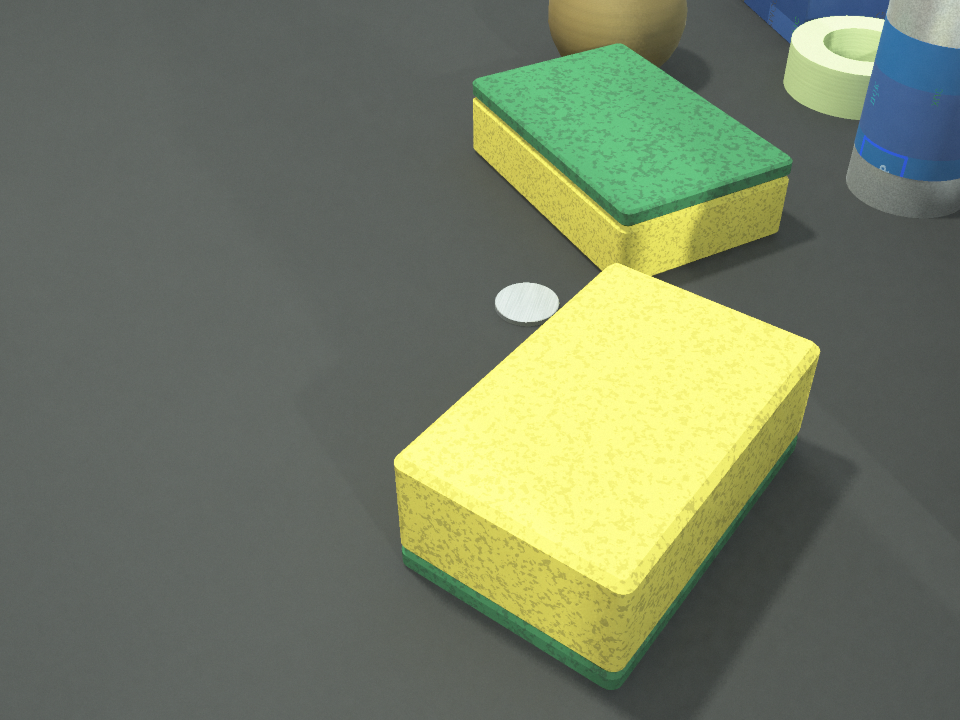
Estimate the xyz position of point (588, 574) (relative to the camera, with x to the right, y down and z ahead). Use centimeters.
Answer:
(2.2, 4.3, 21.4)

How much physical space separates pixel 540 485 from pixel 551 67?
21.7cm

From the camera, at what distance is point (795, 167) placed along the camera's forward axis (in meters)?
0.400

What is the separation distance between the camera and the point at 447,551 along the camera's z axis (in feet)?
0.798

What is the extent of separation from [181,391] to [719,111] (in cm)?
20.5

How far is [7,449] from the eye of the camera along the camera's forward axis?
292mm

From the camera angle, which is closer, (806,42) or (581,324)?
(581,324)

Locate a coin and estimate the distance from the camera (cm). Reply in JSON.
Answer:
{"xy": [526, 304], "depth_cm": 33.5}

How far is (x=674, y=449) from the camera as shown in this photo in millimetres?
238

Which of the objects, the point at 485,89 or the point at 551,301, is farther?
the point at 485,89

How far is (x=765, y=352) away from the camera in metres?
0.263

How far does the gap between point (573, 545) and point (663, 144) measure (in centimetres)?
18.1

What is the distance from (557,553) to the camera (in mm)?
218

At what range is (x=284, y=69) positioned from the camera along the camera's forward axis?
0.466 metres

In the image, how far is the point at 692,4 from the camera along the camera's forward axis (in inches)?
20.29

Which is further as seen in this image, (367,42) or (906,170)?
(367,42)

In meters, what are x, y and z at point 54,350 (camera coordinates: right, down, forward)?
(-0.129, -0.003, 0.324)

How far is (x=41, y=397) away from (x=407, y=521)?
0.128 m
